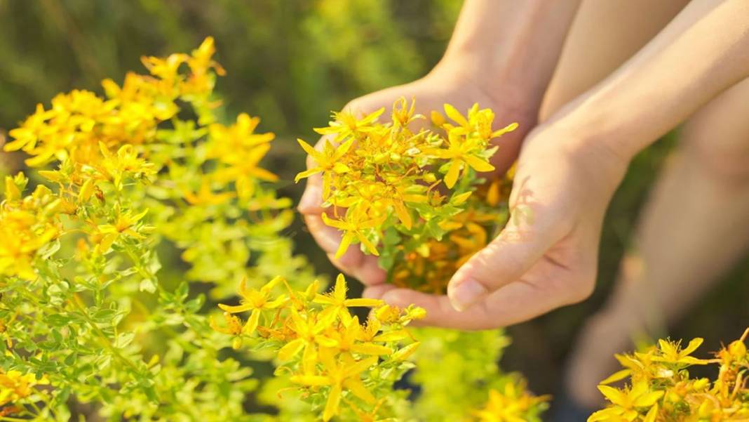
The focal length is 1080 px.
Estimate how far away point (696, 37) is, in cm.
51.8
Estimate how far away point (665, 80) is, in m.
0.524
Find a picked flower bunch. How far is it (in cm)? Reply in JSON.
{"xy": [412, 188], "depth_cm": 45.3}
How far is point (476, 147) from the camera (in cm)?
45.5
